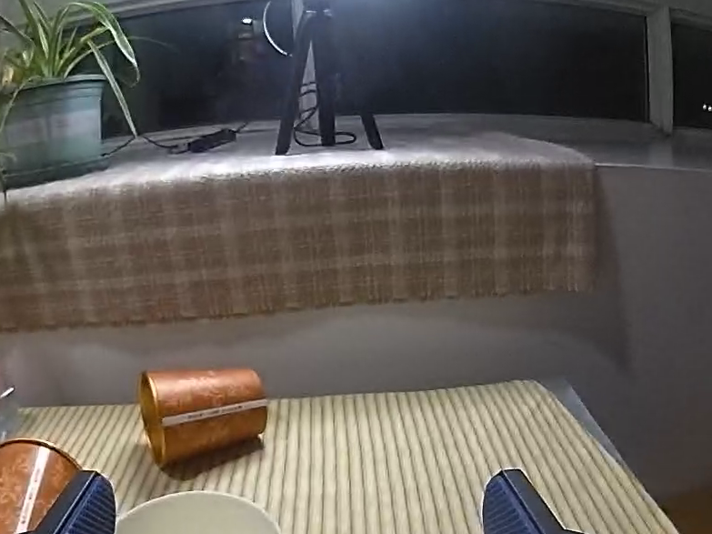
In a horizontally flipped print of this photo, which half, left or right, should you tell a friend to check for the orange cup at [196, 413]?
right
Which side of the photo is the orange cup on, left or right?
left
